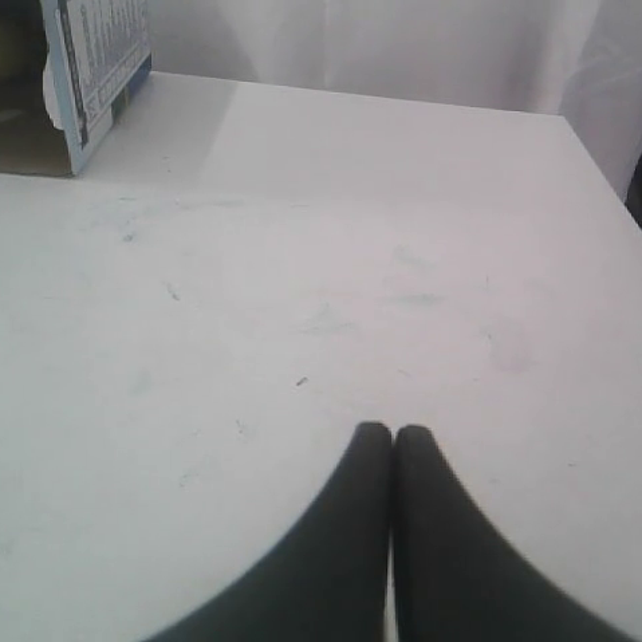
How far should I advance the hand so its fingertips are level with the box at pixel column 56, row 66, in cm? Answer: 33.0 cm ahead.
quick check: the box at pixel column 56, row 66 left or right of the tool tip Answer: Pretty sure it's left.
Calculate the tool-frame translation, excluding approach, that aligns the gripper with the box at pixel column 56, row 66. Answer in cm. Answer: The gripper should go 20.1 cm to the left and 5.9 cm up.
